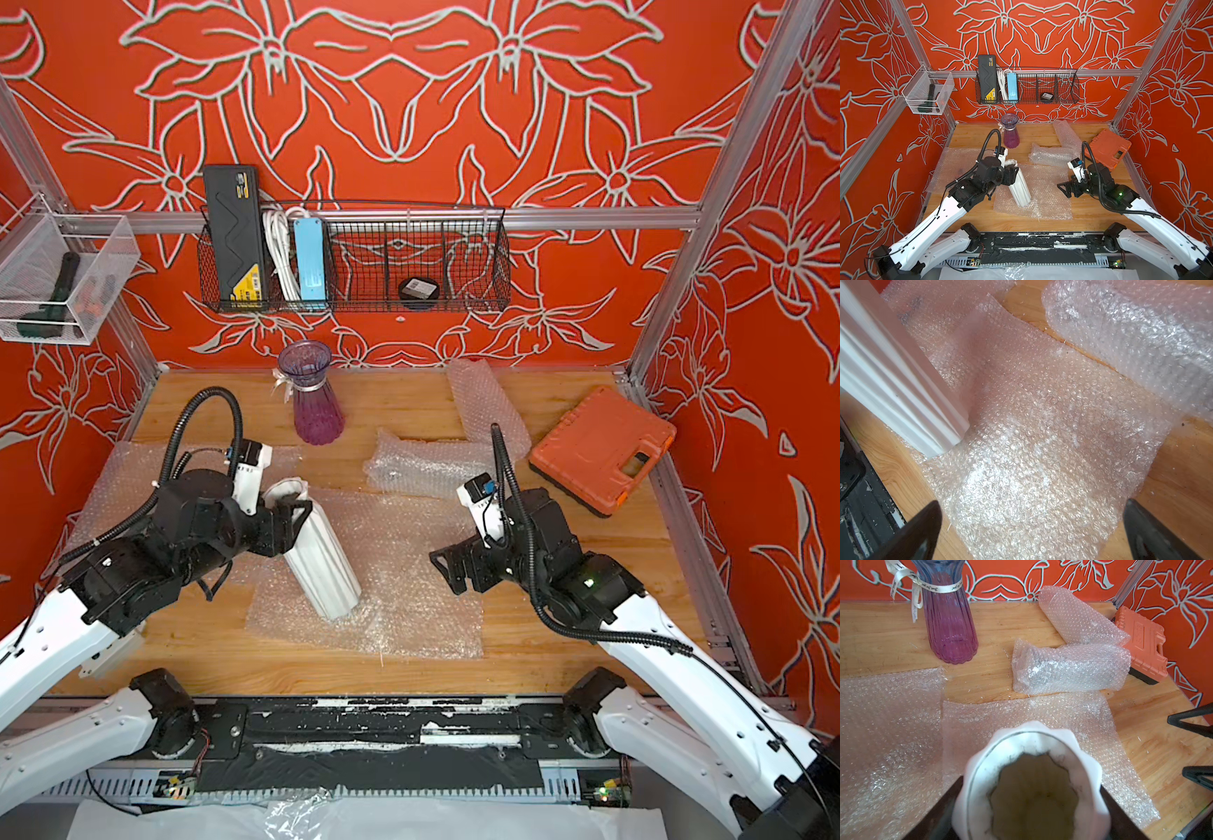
Q: How far do I shift left or right to line up with the white ribbed vase near <858, 335>? Reply in plain English.
A: Estimate: 165 millimetres to the left.
Q: In the hand cam, gripper up or down to aim squarely at the white ribbed vase near <858, 335>? Reply in plain English.
A: Looks like up.
Q: How far ahead of the fingertips, along the approach axis, is the white ribbed vase near <858, 335>? Reply in plain English.
A: Something like 118 millimetres.
